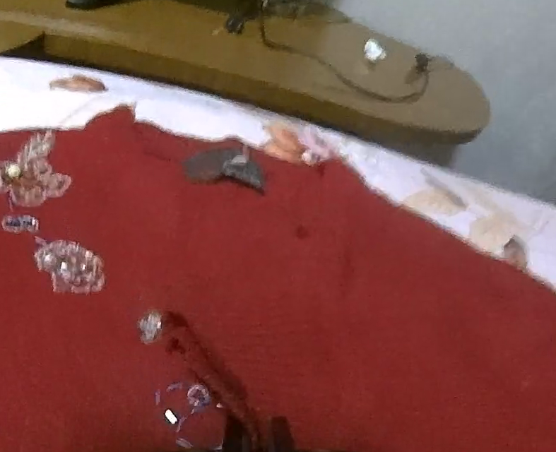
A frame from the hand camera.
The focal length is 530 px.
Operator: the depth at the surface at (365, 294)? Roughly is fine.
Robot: Around 24 cm.
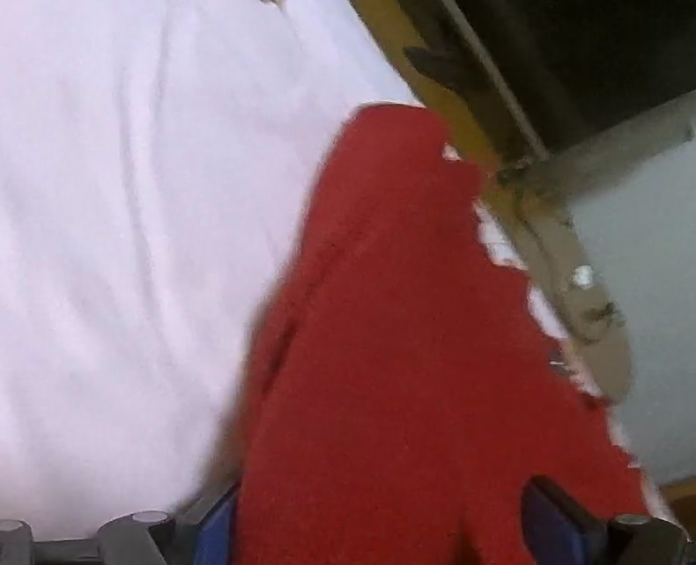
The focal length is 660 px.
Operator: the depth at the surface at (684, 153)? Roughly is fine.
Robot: Around 102 cm.
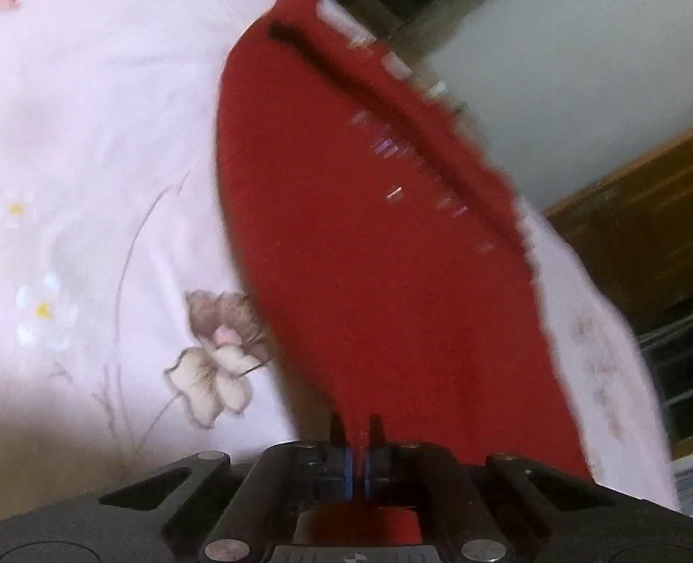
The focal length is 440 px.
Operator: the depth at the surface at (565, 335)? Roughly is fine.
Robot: Around 47 cm.
